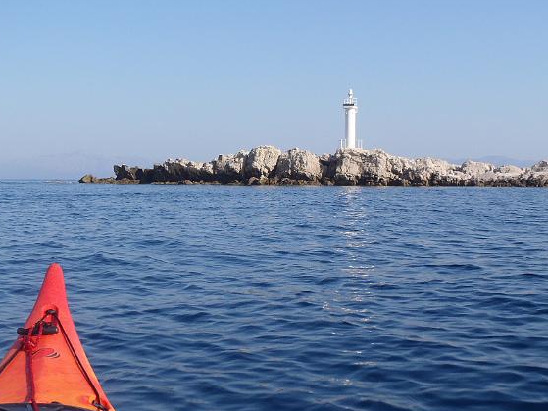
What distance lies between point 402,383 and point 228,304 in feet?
14.6

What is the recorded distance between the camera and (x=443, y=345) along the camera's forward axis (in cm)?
784

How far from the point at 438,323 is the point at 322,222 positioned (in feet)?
58.9

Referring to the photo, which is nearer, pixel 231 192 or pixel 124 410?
pixel 124 410

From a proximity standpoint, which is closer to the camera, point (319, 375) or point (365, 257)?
point (319, 375)

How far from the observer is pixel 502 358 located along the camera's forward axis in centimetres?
726

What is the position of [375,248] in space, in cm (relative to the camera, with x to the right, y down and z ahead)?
(280, 119, 1753)

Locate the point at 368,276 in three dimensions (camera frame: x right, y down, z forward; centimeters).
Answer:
(193, 145, 1306)

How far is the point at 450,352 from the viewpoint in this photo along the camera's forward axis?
7.55m

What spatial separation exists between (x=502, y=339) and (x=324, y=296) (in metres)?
3.62

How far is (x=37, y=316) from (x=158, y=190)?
55.4 metres

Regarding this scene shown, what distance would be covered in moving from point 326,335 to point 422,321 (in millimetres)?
1566

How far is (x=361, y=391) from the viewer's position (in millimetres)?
6341

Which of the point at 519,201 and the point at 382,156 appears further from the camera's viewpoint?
the point at 382,156

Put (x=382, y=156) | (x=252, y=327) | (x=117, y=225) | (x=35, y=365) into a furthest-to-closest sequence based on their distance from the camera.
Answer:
(x=382, y=156), (x=117, y=225), (x=252, y=327), (x=35, y=365)

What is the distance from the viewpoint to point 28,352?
559 centimetres

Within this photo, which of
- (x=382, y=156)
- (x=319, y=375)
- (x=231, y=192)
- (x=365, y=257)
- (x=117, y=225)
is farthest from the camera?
(x=382, y=156)

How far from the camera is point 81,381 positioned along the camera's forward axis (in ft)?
17.3

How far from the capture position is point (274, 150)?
244ft

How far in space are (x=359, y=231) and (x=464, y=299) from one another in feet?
39.9

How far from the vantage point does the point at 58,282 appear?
270 inches

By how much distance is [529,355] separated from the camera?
732 cm

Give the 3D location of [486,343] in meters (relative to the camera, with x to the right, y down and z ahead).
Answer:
(2.66, 1.73, 7.89)
